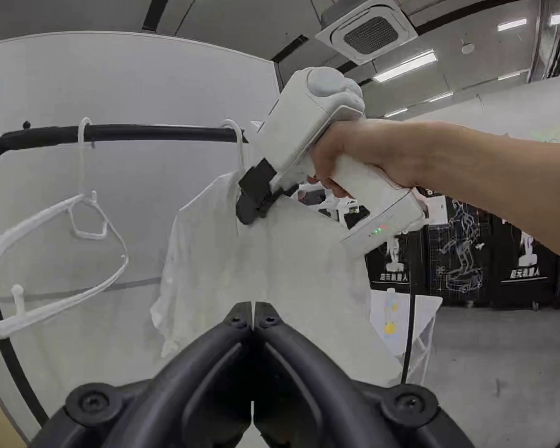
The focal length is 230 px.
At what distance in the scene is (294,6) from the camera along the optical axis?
285.1 centimetres

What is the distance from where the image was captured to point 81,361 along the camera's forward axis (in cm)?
38.0

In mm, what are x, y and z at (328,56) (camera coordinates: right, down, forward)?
(1101, -3383, 3894)

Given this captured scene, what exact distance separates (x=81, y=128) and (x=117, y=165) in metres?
0.367

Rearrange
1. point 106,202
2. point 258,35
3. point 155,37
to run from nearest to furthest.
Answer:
point 106,202, point 155,37, point 258,35

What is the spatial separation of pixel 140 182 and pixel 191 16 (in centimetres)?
454.6

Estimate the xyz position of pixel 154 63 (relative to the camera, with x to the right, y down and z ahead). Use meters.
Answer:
(-0.390, -0.514, 0.550)

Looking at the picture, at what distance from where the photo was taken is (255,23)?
3.260 meters

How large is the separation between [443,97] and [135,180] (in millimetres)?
5627

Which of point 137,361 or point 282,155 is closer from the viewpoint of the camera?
point 282,155

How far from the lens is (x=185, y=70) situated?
2.037 feet

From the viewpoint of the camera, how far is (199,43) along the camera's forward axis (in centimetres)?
65.4

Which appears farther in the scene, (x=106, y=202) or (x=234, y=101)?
(x=234, y=101)

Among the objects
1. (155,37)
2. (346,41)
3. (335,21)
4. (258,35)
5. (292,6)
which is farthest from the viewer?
(258,35)

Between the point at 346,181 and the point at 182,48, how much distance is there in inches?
31.66

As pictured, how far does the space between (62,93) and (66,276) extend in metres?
0.498

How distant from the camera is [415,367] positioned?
0.854 m

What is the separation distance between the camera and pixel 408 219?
0.640 feet

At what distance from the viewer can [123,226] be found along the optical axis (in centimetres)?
49.9

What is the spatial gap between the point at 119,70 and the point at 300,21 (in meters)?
4.319

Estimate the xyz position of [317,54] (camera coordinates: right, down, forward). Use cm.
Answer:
(87.9, -345.1, 392.0)

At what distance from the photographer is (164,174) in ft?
1.893

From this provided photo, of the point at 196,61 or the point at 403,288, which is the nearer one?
the point at 196,61
